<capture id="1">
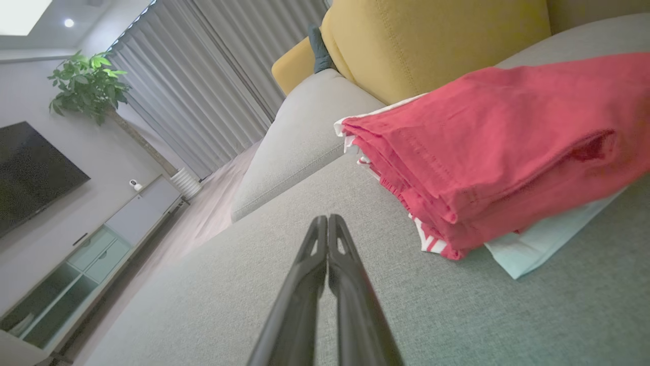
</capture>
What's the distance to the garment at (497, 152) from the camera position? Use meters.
0.15 m
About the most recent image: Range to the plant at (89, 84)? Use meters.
2.56 m
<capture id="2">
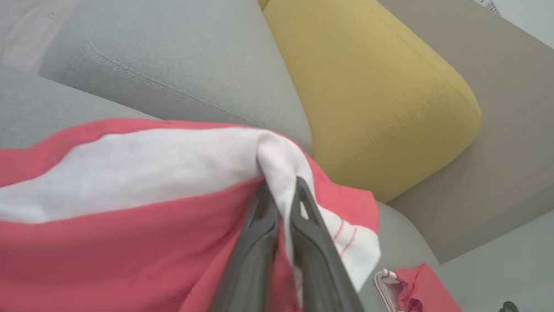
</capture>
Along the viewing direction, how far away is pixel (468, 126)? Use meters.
0.64 m
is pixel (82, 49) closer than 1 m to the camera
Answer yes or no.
Yes
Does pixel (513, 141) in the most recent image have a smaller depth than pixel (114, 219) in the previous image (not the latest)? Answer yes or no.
Yes
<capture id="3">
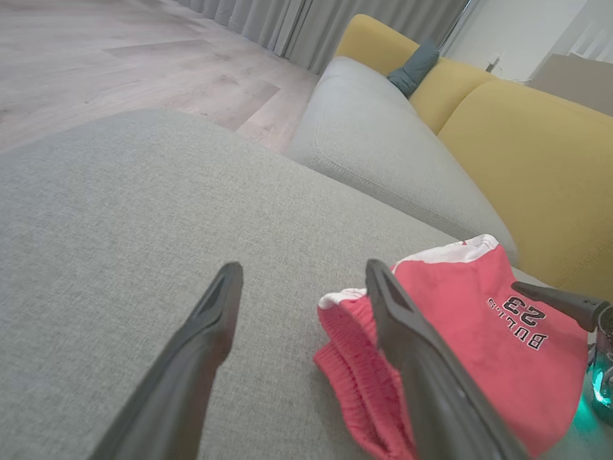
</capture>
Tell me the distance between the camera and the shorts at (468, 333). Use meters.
0.23 m
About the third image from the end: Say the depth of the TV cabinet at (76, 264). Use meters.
1.79 m
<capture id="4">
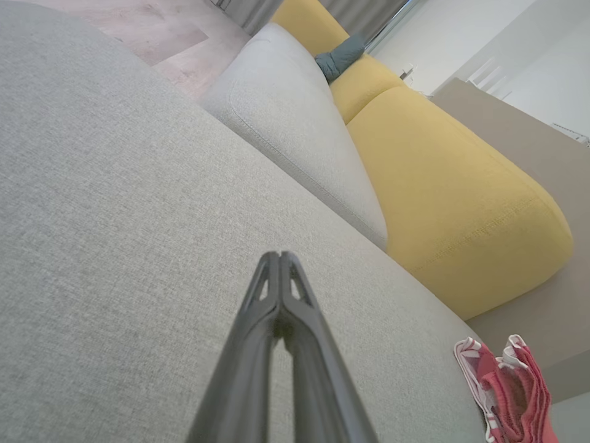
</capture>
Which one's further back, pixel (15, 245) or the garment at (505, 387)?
The garment at (505, 387)
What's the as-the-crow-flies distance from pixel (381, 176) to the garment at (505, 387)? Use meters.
0.80 m
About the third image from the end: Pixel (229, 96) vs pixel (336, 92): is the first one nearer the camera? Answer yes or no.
Yes
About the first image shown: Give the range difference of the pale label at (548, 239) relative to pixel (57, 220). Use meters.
-1.94 m
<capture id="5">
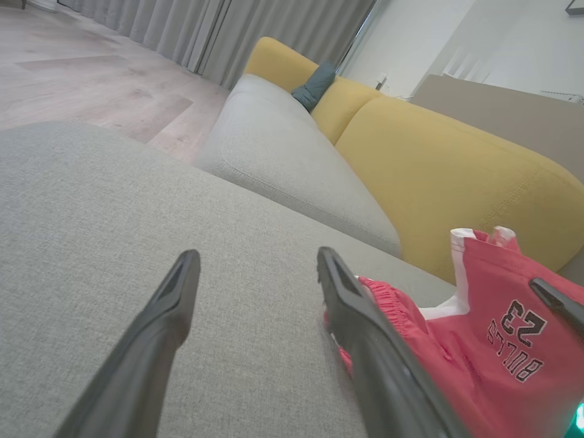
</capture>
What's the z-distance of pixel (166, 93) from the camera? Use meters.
2.07 m
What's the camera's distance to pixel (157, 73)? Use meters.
2.39 m
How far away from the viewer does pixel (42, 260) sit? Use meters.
0.19 m
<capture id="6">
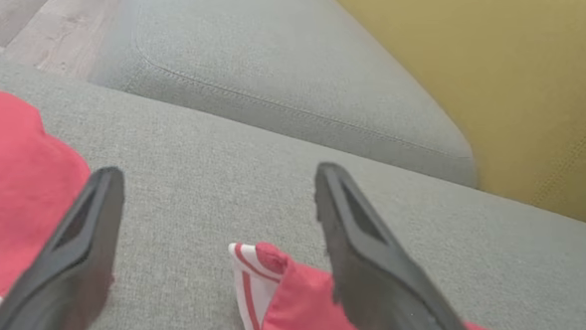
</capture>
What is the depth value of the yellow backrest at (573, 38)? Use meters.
0.73 m
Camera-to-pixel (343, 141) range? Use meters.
0.65 m
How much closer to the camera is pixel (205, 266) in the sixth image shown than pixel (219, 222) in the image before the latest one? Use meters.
0.08 m
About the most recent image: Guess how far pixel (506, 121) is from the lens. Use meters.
0.80 m
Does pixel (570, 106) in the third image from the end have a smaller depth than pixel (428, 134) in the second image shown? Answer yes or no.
No
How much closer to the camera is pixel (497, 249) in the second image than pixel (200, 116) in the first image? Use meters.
2.80 m
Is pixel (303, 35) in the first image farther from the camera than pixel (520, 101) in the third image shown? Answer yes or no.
Yes
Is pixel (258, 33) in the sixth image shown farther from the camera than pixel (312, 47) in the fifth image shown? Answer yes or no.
No
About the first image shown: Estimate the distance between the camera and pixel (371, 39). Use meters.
0.54 m
